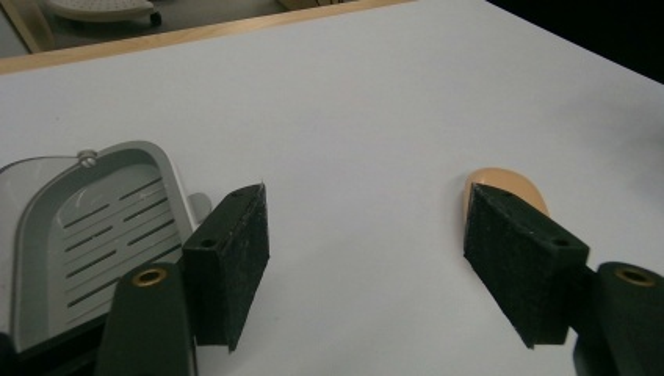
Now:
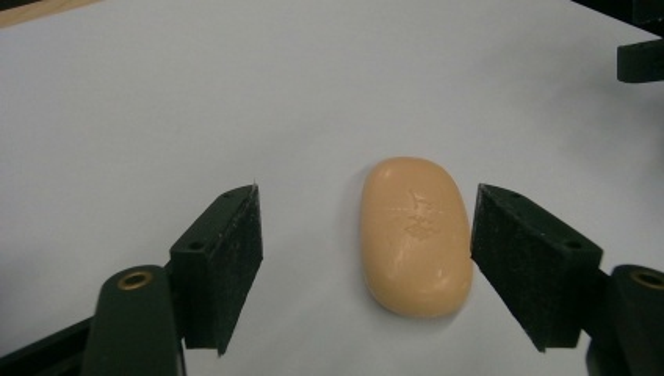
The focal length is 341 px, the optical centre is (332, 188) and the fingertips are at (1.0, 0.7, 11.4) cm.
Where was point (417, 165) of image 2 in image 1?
[507, 175]
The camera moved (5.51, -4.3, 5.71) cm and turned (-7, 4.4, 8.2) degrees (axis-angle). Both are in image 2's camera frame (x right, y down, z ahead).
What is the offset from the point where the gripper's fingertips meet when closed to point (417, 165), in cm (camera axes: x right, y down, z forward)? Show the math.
In image 1: (507, 175)
Lens distortion: small
Corrected for the turn = (507, 175) rotated by (7, -4.4, -8.2) degrees = (471, 112)
Shift in x = 471 - 417 = 54 px
Pixels from centre = 471 - 332 = 139 px
Depth = (focal length * move right - pixels from centre * move ahead) / shift = (341 * 5.51 - 139 * 5.71) / 54 = (1878.91 - 793.69) / 54 = 1085.22 / 54 = 20.1 cm
Right of the camera = (x - centre x) * depth / focal length = (417 - 332) * 20.1 / 341 = 5.0 cm
Down from the camera = (y - centre y) * depth / focal length = (165 - 188) * 20.1 / 341 = -1.4 cm
From the fingertips = (right, down, depth) - fingertips = (5.0, -1.4, 20.1) - (1.0, 0.7, 11.4) = (4.0, -2.1, 8.7) cm
Would the fingertips close on that exact spot? no
